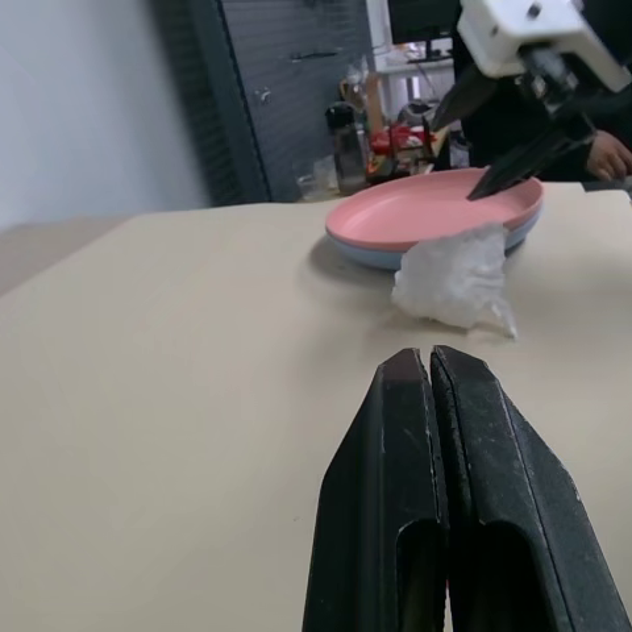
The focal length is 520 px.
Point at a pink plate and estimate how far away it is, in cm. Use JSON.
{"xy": [398, 213], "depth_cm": 52.5}
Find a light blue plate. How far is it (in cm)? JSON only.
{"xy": [383, 260], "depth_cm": 41.1}
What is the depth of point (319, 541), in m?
0.062
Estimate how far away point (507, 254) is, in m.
0.425
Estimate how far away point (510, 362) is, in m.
0.302
